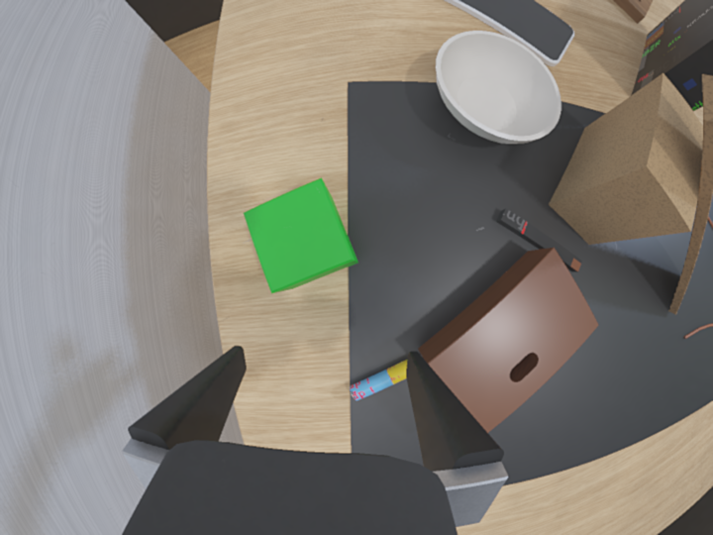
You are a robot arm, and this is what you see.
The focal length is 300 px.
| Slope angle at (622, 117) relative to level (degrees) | 90 |
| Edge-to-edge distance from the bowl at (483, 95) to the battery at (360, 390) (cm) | 14.1 |
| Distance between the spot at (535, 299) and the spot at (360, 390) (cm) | 11.6 |
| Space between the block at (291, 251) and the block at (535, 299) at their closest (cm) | 6.6 |
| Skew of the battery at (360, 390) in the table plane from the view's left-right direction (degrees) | 27 |
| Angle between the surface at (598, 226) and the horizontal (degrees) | 90 |
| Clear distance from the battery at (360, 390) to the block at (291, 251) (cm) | 6.7 |
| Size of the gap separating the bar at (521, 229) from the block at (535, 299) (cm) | 0.5 |
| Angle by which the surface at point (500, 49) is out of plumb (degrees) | 19 |
